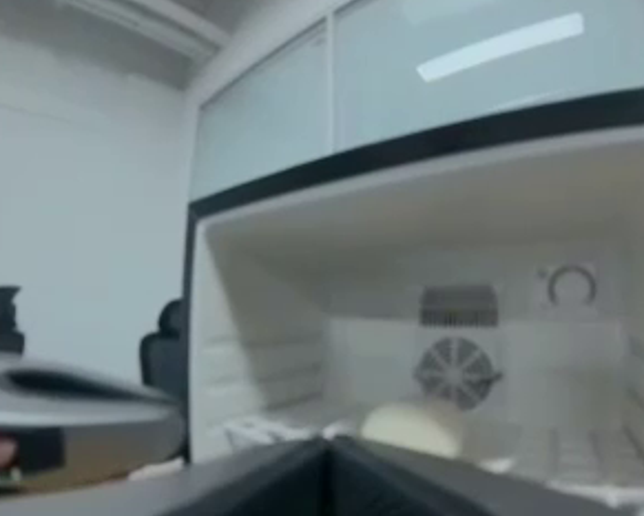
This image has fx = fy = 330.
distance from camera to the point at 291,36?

1.41 meters, roughly.

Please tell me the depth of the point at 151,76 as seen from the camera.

Depth: 1.85 meters.

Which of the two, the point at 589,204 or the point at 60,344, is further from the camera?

The point at 60,344 is further away.

